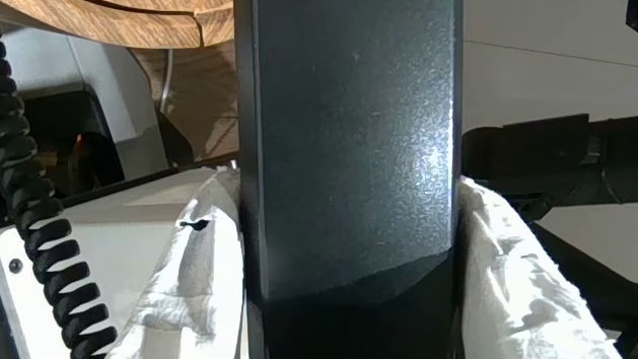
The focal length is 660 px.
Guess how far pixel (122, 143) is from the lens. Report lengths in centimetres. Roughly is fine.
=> About 67 cm.
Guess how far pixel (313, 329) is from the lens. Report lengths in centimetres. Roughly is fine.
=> About 12 cm.
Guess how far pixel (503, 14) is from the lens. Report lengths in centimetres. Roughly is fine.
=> About 85 cm.
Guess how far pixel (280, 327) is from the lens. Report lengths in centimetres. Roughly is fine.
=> About 12 cm.
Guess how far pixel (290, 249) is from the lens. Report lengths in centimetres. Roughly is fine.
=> About 12 cm.
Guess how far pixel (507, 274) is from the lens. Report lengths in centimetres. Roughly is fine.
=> About 11 cm.
